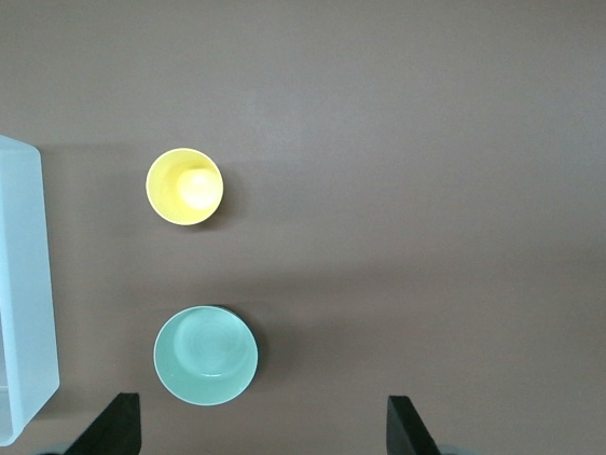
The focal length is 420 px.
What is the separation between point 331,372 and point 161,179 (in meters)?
0.315

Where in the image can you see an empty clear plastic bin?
(36,305)

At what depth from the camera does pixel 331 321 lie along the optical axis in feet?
1.716

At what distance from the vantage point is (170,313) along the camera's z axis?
0.515 m

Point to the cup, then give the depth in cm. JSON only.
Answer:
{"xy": [183, 187], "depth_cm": 48.5}

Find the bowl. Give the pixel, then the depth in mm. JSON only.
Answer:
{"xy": [205, 356], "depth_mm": 509}

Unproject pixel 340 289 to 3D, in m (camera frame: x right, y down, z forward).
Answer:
(0.046, 0.077, 0.519)

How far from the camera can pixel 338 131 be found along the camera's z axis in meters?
0.499

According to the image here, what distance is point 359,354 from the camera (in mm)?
528

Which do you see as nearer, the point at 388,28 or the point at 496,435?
the point at 388,28

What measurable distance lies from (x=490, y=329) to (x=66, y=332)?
535 mm

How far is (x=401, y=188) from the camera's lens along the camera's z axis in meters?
0.511

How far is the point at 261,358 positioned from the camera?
52.1 centimetres

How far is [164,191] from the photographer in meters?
0.467

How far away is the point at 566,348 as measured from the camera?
542 millimetres

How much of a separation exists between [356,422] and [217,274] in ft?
0.863

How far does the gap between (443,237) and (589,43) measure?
0.920ft

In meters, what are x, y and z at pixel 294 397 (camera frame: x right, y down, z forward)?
(-0.011, 0.219, 0.529)

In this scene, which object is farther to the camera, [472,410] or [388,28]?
[472,410]
